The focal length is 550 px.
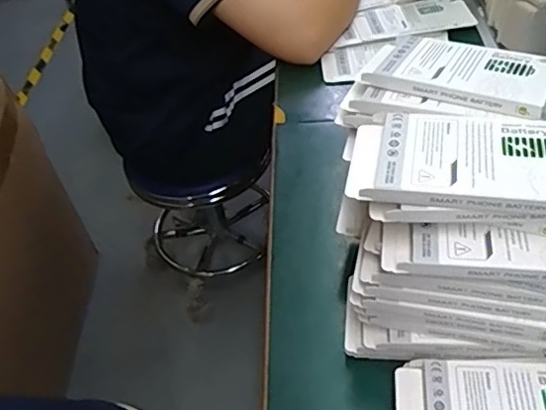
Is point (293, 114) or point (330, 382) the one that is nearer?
point (330, 382)

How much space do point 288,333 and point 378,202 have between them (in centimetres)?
18.3

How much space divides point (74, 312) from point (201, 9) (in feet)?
2.944

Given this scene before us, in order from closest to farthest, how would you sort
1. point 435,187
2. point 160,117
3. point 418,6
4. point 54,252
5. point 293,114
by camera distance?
point 435,187 → point 293,114 → point 418,6 → point 160,117 → point 54,252

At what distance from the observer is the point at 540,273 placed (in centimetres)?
33.9

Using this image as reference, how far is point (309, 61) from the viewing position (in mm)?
747

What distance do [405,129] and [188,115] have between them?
642 mm

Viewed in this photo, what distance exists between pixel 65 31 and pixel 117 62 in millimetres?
1332

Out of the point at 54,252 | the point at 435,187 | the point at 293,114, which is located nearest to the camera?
the point at 435,187

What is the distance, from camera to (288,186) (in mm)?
601

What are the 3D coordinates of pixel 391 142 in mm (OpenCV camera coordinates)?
(81, -43, 371)

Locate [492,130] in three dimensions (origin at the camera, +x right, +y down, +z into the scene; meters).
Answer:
(0.150, -0.051, 0.365)

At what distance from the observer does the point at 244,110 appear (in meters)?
0.998

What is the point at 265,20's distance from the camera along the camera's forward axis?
2.384ft

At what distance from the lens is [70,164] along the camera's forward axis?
1837 mm

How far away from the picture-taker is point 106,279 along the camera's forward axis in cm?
172.4

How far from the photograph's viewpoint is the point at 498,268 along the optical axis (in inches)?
13.56

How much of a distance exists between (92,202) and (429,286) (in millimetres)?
1595

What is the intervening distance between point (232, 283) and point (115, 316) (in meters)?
0.326

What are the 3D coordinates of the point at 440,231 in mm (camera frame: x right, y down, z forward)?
(113, 17, 365)

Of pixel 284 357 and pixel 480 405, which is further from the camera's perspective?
pixel 284 357

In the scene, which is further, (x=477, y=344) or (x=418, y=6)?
(x=418, y=6)

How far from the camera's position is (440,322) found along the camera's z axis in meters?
0.403
